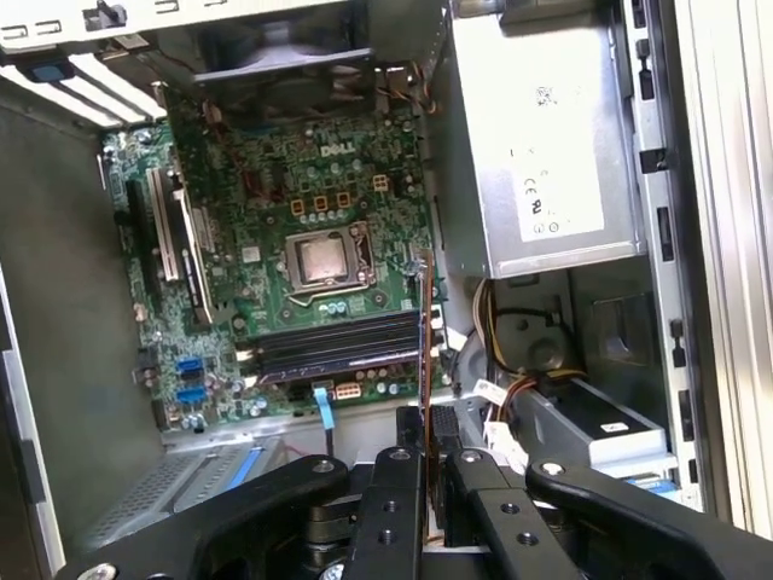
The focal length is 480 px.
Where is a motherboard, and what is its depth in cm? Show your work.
Pixel: (274, 244)
Opposite edges: (127, 268), (430, 224)
Apparent size = √((430 − 127)² + (268 − 224)²) = 306 px
Real size ≈ 24.5 cm
Depth = focal length × real size ÷ apparent size = 480 × 24.5 ÷ 306 = 38.4 cm
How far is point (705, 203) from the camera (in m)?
0.225
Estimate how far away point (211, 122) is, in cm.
35.2
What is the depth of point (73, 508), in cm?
27.5
